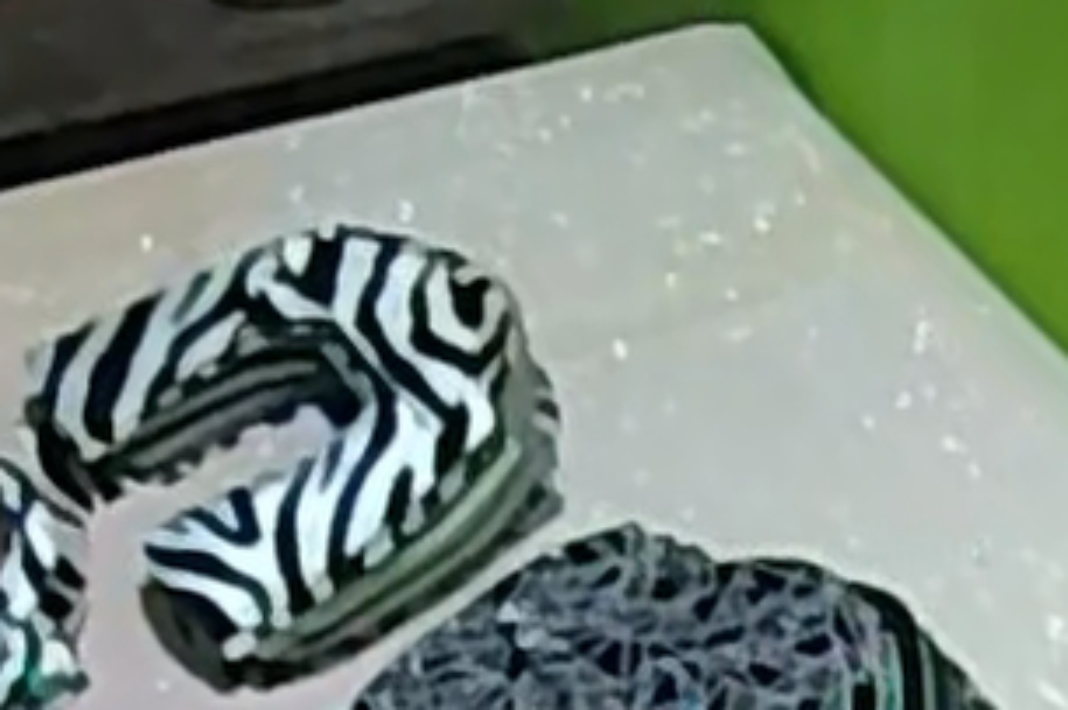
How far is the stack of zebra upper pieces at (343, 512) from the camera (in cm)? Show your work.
Edge pixels: (56, 496), (506, 287)
Physical span ~ 17.2 cm
Apparent span = sqrt((506 - 56)**2 + (496 - 287)**2) = 496 px
Focal length ~ 2460 px
Distance from the camera = focal length * physical span / apparent span = 2460 * 17.2 / 496 = 85.3 cm
